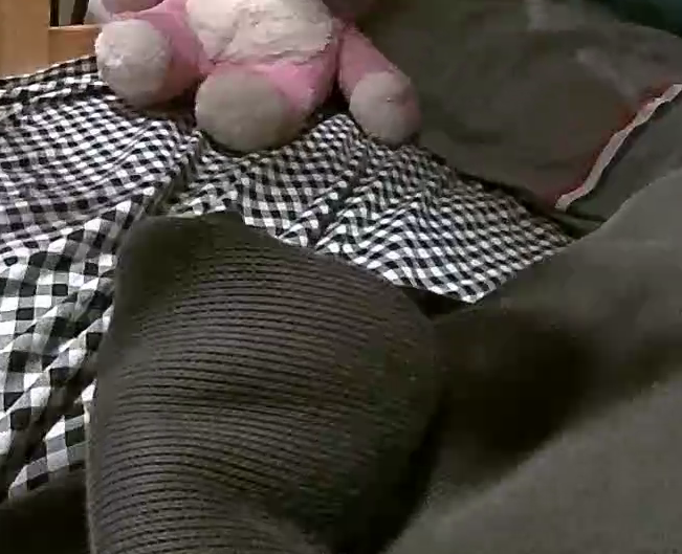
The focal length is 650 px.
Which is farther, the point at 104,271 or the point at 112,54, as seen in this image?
the point at 112,54

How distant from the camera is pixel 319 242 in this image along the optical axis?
14.83 inches

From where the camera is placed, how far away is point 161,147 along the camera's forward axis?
441 mm

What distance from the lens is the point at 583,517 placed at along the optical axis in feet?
0.350

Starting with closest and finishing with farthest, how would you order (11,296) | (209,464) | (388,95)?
(209,464)
(11,296)
(388,95)

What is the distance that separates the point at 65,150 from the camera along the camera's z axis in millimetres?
434

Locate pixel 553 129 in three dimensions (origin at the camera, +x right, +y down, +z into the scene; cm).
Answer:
(18.1, -13.0, 51.7)

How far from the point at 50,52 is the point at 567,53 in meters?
0.484

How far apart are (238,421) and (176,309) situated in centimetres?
2.4

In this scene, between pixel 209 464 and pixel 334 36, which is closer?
pixel 209 464

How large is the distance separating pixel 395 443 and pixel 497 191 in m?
0.440

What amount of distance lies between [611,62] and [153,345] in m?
0.588

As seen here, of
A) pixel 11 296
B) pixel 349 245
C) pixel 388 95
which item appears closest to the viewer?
pixel 11 296

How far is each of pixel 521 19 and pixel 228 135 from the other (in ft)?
1.166

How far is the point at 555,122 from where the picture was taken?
51.9 centimetres

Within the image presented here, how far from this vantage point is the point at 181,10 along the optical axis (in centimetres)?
52.3

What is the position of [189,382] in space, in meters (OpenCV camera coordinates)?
(-0.025, 0.017, 0.101)

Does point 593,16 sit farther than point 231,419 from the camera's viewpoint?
Yes

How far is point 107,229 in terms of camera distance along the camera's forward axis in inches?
11.58

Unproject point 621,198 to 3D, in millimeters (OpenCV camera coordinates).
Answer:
(214, -68, 458)

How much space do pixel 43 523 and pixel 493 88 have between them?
540 millimetres

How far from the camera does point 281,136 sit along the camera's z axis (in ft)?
1.594

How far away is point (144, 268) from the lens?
114 mm
